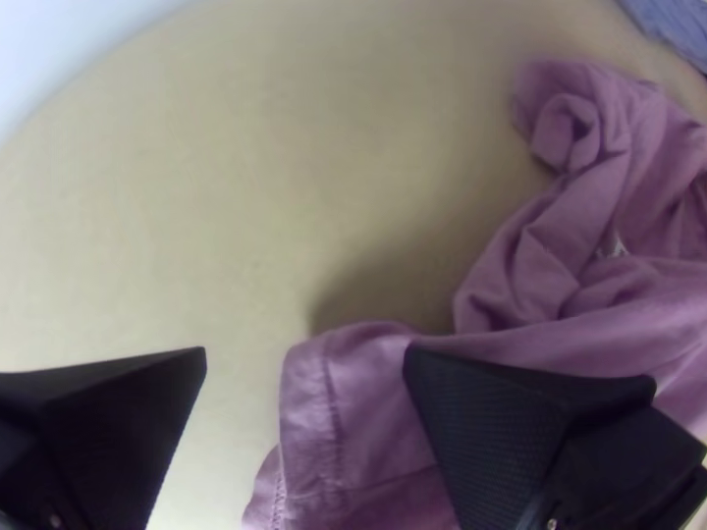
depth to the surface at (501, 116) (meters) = 0.175
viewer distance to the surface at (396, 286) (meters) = 0.157
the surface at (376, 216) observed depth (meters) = 0.164
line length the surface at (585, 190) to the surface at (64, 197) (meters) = 0.317
